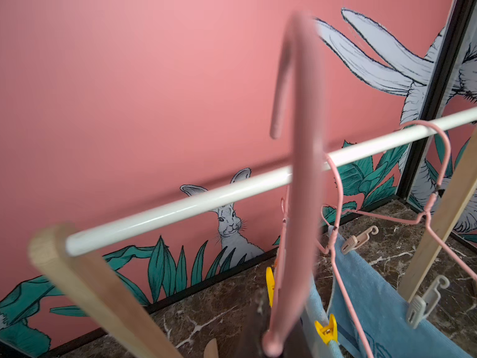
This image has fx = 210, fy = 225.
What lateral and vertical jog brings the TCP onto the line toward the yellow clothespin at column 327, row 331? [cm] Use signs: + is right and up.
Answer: 7.4, -18.3
